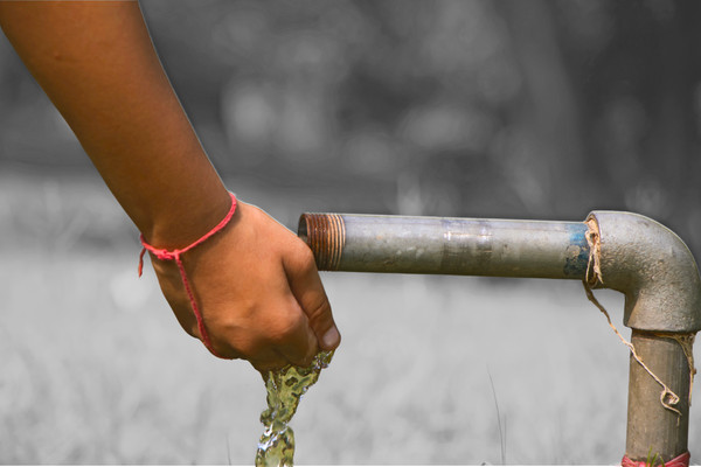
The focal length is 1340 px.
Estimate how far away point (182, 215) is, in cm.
71.3
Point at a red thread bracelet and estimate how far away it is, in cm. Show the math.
Position in the image: (181, 267)
Endpoints: (205, 346), (229, 193)
Apparent size = √((229 − 205)² + (346 − 193)²) = 155 px
Real size ≈ 8.4 cm
Depth = focal length × real size / apparent size = 1340 × 8.4 / 155 = 72.6 cm
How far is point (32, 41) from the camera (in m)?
0.683
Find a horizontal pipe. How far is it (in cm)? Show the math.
Position in the image: (446, 246)
Endpoints: (299, 235), (587, 251)
Apparent size = √((587 − 299)² + (251 − 235)²) = 288 px
Real size ≈ 16.4 cm
Depth = focal length × real size / apparent size = 1340 × 16.4 / 288 = 76.3 cm
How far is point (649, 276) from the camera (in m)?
0.774
